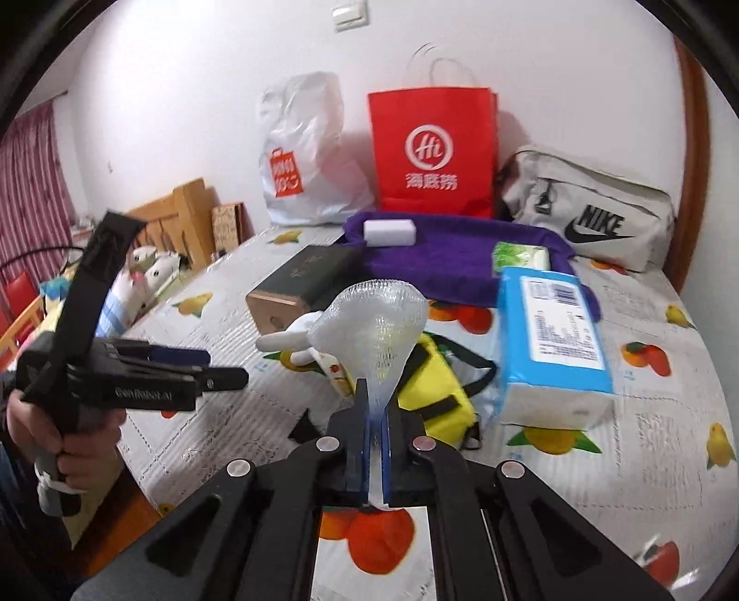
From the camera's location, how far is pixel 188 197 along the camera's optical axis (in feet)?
2.565

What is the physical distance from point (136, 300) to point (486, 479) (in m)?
1.236

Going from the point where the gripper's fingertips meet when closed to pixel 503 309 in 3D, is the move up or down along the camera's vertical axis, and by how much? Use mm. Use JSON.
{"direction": "up", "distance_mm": 42}

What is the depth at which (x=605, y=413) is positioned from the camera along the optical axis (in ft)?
0.601

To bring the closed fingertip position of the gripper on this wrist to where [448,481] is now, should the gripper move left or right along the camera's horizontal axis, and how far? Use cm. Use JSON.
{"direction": "right", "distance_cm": 1.7}

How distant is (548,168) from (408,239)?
0.286 meters

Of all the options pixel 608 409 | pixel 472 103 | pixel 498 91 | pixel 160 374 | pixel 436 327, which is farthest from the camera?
pixel 498 91

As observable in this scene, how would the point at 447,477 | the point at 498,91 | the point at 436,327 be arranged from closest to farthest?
the point at 447,477 → the point at 436,327 → the point at 498,91

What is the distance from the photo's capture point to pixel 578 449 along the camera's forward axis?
6.52 inches

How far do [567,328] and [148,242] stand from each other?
1.721 m

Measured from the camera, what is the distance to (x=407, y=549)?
0.134 m

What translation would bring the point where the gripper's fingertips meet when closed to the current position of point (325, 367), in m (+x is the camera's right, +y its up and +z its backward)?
(-0.040, -0.004, -0.087)

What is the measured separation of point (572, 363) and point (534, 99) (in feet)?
1.799

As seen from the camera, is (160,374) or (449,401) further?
(449,401)

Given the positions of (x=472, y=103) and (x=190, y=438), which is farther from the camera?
(x=472, y=103)

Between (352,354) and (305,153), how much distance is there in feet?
1.547

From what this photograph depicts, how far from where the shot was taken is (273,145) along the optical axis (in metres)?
0.469

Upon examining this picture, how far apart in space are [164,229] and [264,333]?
1.189 metres

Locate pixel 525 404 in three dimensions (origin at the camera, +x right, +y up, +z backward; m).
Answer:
(0.108, -0.065, -0.177)

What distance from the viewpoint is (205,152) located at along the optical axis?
776 mm

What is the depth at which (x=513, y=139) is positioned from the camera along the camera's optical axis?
0.458 metres

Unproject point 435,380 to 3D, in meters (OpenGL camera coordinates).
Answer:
(0.043, -0.048, -0.200)

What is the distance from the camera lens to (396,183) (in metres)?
0.515

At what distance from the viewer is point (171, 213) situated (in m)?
0.893

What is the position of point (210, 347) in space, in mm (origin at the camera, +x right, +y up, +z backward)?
(-201, -40, -304)

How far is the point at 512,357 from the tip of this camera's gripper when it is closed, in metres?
0.111

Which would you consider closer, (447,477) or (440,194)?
(447,477)
